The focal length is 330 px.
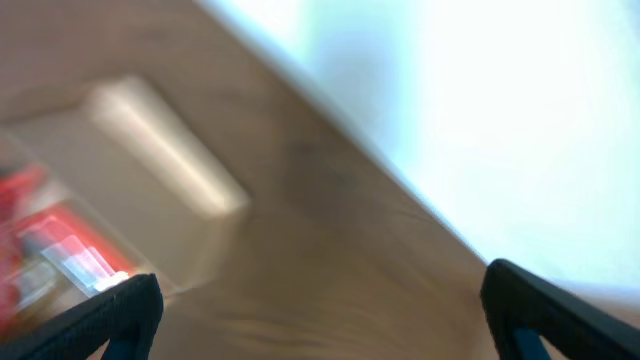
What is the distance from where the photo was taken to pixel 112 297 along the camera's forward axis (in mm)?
73

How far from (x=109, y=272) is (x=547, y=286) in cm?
39.5

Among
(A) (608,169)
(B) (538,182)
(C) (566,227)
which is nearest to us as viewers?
(A) (608,169)

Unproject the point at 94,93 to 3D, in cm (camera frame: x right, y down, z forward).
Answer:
(-24.8, -9.5, 35.8)

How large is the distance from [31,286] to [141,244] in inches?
3.91

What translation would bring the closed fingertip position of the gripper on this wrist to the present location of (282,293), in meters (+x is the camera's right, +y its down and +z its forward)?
(-0.048, 0.125, 0.355)

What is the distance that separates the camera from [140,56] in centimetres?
38.6

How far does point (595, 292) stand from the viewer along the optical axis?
23.04 inches

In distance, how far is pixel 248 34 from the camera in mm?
455

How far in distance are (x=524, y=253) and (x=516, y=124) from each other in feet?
1.084

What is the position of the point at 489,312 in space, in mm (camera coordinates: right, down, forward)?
(51, 40, 95)

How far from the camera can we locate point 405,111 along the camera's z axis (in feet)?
1.419

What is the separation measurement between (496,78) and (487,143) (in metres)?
0.103

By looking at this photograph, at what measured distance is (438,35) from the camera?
1.068ft

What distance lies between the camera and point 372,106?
0.454 metres

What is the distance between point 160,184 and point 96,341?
34.5cm

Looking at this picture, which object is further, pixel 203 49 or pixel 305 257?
pixel 305 257

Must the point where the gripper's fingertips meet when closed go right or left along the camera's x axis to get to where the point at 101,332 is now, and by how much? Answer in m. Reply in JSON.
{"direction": "left", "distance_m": 0.046}

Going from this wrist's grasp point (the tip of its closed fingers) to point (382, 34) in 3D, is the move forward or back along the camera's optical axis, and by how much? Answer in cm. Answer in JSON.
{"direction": "forward", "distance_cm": 25.8}

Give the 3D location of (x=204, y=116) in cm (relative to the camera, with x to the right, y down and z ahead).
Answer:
(-14.5, -8.0, 41.8)

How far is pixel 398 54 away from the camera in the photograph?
36.3 centimetres

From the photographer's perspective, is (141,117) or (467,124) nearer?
(141,117)

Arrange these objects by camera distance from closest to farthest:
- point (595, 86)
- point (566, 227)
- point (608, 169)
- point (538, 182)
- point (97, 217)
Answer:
point (595, 86) → point (97, 217) → point (608, 169) → point (538, 182) → point (566, 227)

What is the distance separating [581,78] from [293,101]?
0.341 meters

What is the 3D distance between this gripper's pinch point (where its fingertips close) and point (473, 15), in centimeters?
30.5

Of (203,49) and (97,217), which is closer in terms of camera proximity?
(97,217)

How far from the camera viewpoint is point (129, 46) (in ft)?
1.247
